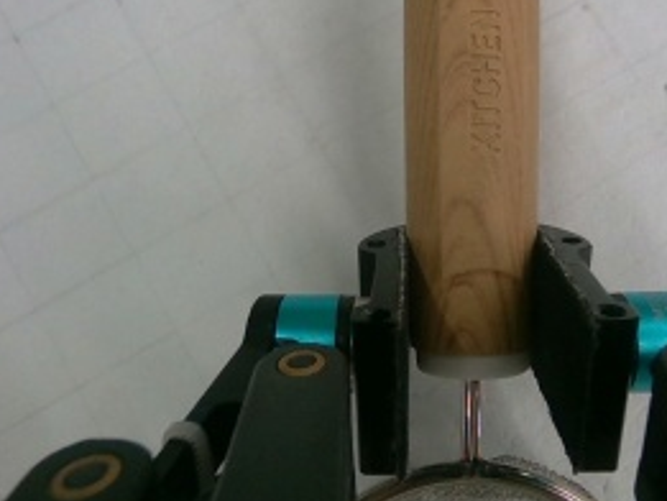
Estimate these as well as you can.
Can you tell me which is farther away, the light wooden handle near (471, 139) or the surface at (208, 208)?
the surface at (208, 208)
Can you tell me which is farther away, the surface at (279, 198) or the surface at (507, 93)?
the surface at (279, 198)
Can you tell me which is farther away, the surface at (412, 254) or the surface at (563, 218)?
the surface at (563, 218)
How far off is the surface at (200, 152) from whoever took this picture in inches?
5.3 inches
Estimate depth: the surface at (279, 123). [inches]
5.2 inches
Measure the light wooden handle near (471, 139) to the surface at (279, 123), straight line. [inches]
2.2 inches
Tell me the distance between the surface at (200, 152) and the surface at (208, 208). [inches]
0.5 inches
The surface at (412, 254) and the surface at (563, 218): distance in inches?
1.9 inches
